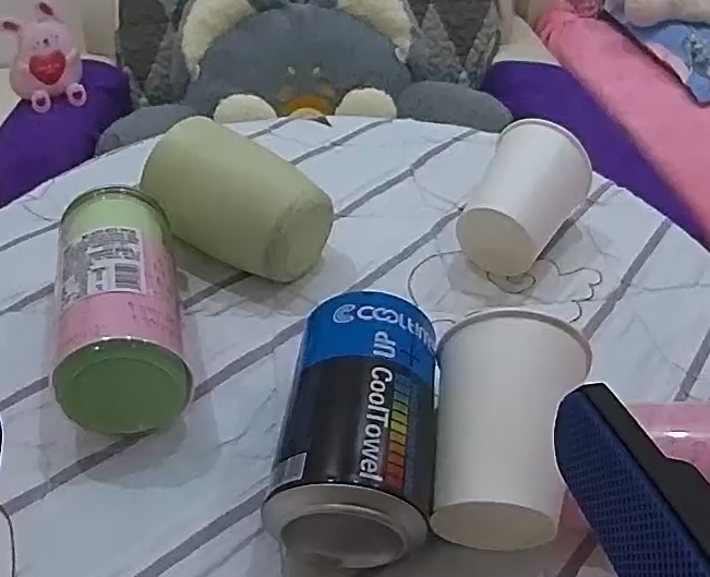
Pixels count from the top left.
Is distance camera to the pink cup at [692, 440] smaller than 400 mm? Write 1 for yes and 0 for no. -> 1
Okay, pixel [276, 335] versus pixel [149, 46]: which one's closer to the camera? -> pixel [276, 335]
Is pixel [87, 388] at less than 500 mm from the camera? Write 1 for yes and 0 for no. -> 1
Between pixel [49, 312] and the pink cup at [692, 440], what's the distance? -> approximately 343 mm
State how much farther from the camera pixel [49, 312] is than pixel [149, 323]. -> approximately 79 mm
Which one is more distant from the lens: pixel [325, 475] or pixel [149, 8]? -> pixel [149, 8]
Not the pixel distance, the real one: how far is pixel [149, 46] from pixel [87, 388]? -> approximately 903 mm
